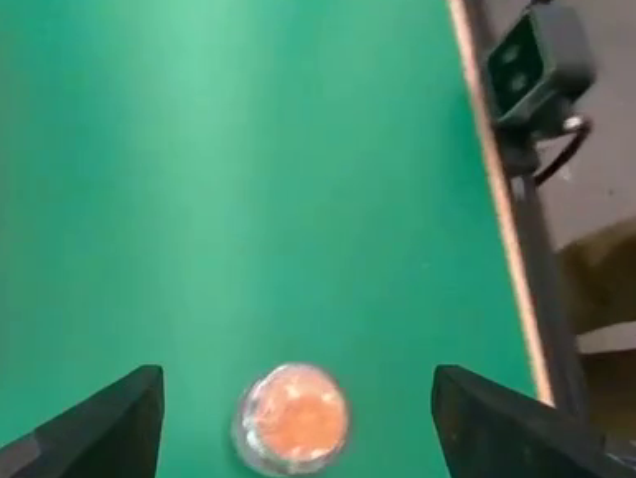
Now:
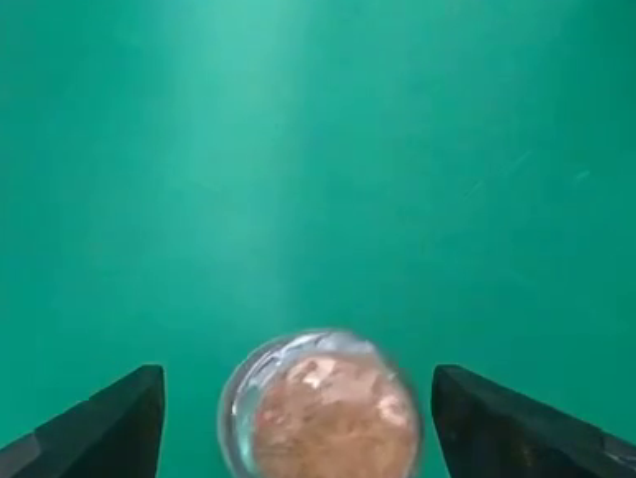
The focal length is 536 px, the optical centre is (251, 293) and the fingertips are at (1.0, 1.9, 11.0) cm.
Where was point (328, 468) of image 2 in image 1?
[299, 433]
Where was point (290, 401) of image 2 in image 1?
[275, 402]
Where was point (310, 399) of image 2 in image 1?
[286, 399]
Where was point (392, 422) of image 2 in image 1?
[332, 405]
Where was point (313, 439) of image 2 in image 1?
[290, 420]
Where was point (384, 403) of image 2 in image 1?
[326, 395]
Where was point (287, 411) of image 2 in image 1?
[274, 407]
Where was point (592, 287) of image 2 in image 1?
[465, 331]
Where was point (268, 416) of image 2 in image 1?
[264, 409]
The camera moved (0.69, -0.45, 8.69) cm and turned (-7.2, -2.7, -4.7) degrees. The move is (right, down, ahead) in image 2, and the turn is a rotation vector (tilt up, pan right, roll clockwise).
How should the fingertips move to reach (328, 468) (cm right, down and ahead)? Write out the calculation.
Match in image 1: (299, 433)
Lens distortion: small
With the camera's turn undone = (299, 433) rotated by (7.2, 2.7, 4.7) degrees = (314, 368)
Shift in y = 368 - 468 = -100 px
Pixels from centre = 368 - 293 = 75 px
Depth = (focal length * move down - pixels from centre * move ahead) / shift = (536 * (-0.45) - 75 * 8.69) / (-100) = (-241.2 - 651.75) / (-100) = -892.95 / (-100) = 8.9 cm
Right of the camera = (x - centre x) * depth / focal length = (328 - 251) * 8.9 / 536 = 1.3 cm
Down from the camera = (y - centre y) * depth / focal length = (468 - 293) * 8.9 / 536 = 2.9 cm
Offset = (right, down, depth) - fingertips = (1.3, 2.9, 8.9) - (1.0, 1.9, 11.0) = (0.3, 1.0, -2.1) cm
If I closed now, would that point be between the fingertips? yes
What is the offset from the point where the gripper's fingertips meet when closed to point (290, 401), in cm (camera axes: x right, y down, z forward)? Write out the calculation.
Match in image 1: (275, 402)
Lens distortion: small
With the camera's turn undone = (275, 402) rotated by (7.2, 2.7, 4.7) degrees = (294, 336)
Shift in y = 336 - 401 = -65 px
Pixels from centre = 336 - 293 = 43 px
Depth = (focal length * move down - pixels from centre * move ahead) / shift = (536 * (-0.45) - 43 * 8.69) / (-65) = (-241.2 - 373.67) / (-65) = -614.87 / (-65) = 9.5 cm
Right of the camera = (x - centre x) * depth / focal length = (290 - 251) * 9.5 / 536 = 0.7 cm
Down from the camera = (y - centre y) * depth / focal length = (401 - 293) * 9.5 / 536 = 1.9 cm
Offset = (right, down, depth) - fingertips = (0.7, 1.9, 9.5) - (1.0, 1.9, 11.0) = (-0.3, 0.0, -1.5) cm
If I closed now, would that point be between the fingertips? yes
